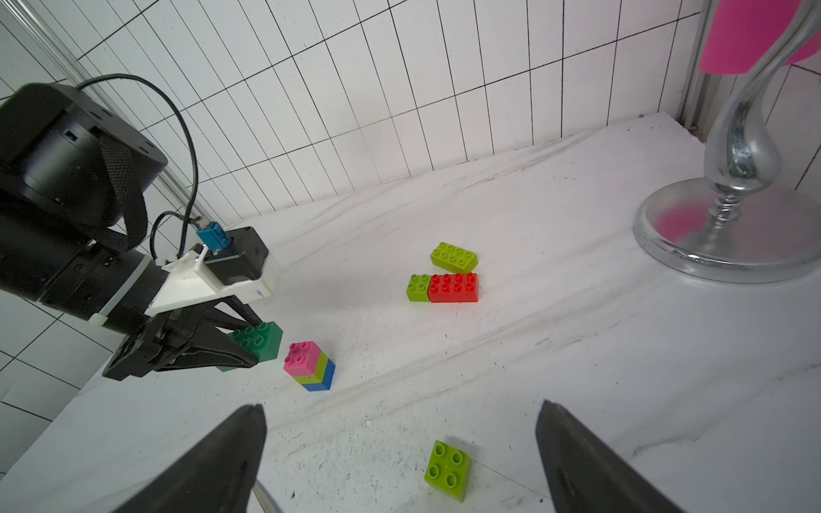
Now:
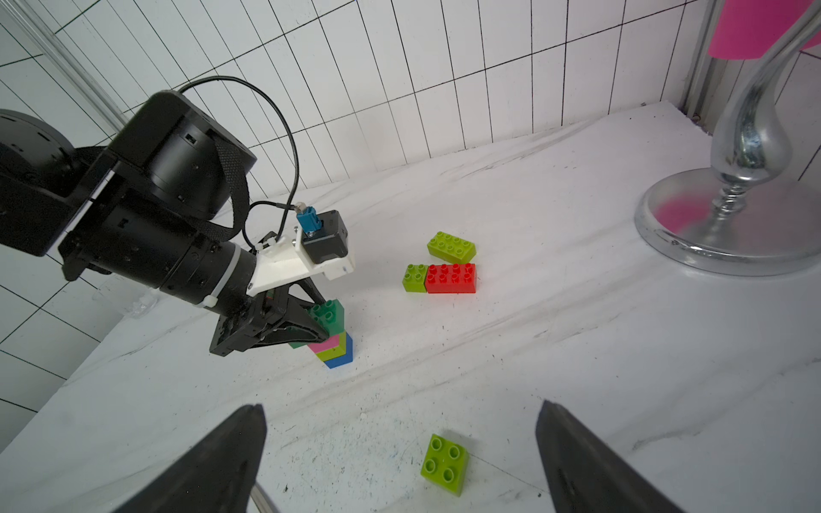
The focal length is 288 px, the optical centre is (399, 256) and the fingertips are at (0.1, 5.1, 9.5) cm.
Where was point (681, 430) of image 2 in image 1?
[680, 436]
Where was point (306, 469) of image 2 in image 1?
[312, 476]
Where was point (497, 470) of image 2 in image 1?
[499, 476]
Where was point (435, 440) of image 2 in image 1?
[438, 446]
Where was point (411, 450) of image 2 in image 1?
[415, 456]
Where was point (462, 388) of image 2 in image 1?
[465, 396]
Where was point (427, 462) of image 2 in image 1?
[430, 468]
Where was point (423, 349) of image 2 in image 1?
[426, 357]
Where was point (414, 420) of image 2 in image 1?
[418, 427]
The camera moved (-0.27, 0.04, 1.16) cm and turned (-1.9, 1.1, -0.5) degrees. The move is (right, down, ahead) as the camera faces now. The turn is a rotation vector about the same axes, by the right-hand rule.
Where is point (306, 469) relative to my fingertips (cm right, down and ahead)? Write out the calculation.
In image 1: (312, 476)
Lens distortion: small
With the camera's turn undone = (312, 476) rotated by (1.9, -1.1, 0.5) degrees = (306, 462)
Disparity in y = 462 − 469 = -7 px, too small to triangulate
Depth ≈ 29.4 cm
Right of the camera ≈ -9.5 cm
Down from the camera ≈ 20.4 cm
From the fingertips = (right, down, depth) − fingertips = (-9.5, 20.4, 29.4) − (0.1, 5.1, 9.5) = (-9.6, 15.3, 19.9) cm
Between the fingers? no
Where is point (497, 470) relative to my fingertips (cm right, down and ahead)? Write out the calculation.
In image 1: (499, 476)
Lens distortion: small
With the camera's turn undone = (499, 476) rotated by (1.9, -1.1, 0.5) degrees = (489, 461)
Disparity in y = 461 − 470 = -9 px, too small to triangulate
Depth ≈ 24.4 cm
Right of the camera ≈ 8.4 cm
Down from the camera ≈ 17.0 cm
From the fingertips = (right, down, depth) − fingertips = (8.4, 17.0, 24.4) − (0.1, 5.1, 9.5) = (8.3, 11.9, 14.9) cm
Between the fingers? no
